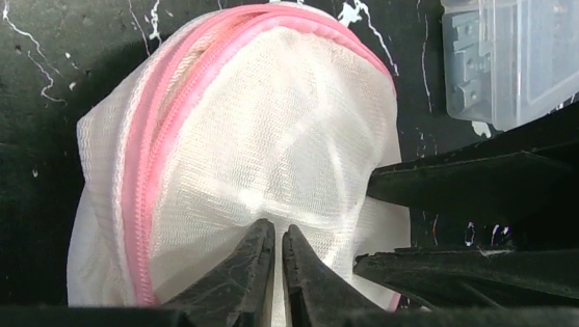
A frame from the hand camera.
**depth check: the point at (222, 130) vs the point at (278, 311), which is farther**
The point at (278, 311)

**depth check: the point at (122, 41) vs the pink zipper located at (152, 130), which is farther**
The point at (122, 41)

**depth check: the point at (228, 102) vs the point at (458, 298), which is farther**
The point at (458, 298)

**depth check: the point at (341, 211) vs the point at (208, 252), which is farther**
The point at (341, 211)

**distance the pink zipper located at (152, 130) and the point at (341, 211)**
7.5 cm

**Calculate the distance from the point at (278, 311) to the point at (208, 252).**
3.9 cm

**Using depth, how far is the point at (222, 130) from the point at (122, 41)?**
4.9 cm

